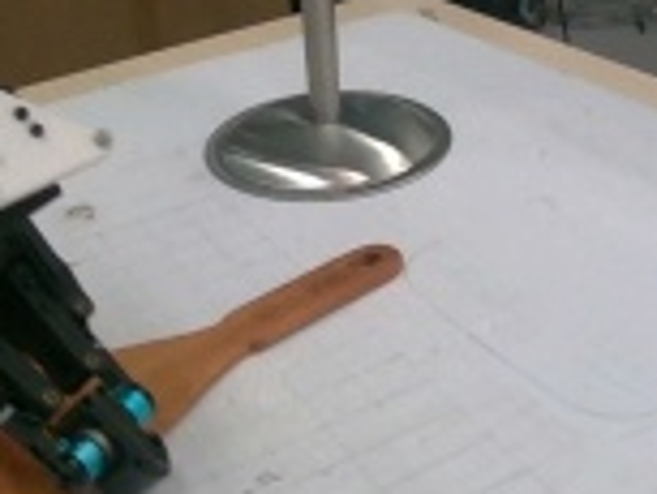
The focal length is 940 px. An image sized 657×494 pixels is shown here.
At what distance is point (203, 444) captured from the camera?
35.3 cm

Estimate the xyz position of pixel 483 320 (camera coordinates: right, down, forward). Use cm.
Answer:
(6.6, 3.1, 40.9)

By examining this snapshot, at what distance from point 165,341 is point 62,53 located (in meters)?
1.741

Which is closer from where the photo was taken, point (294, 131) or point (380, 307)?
point (380, 307)

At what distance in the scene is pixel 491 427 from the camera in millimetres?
352

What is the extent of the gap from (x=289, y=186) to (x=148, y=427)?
19.6 cm

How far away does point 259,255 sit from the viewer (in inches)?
18.30

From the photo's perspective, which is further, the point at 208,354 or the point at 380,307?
the point at 380,307

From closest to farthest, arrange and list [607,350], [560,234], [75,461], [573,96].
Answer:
[75,461] → [607,350] → [560,234] → [573,96]

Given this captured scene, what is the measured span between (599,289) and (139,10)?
1.763 m

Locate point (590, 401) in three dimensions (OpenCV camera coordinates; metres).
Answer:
(0.098, 0.058, 0.361)

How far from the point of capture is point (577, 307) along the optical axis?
413mm

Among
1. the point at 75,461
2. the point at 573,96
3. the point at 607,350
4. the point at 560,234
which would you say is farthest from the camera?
the point at 573,96

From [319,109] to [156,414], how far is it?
0.845ft

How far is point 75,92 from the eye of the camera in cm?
67.6

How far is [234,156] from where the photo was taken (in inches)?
21.73

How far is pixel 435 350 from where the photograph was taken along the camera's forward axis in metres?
0.394

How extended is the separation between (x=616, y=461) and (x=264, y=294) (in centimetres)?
17.4

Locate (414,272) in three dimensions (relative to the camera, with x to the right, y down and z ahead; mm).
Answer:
(39, 12, 443)

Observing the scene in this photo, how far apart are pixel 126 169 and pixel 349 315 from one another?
0.691ft

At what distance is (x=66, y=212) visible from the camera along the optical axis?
520 millimetres

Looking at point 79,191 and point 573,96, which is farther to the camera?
point 573,96

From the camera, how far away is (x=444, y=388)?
0.372m
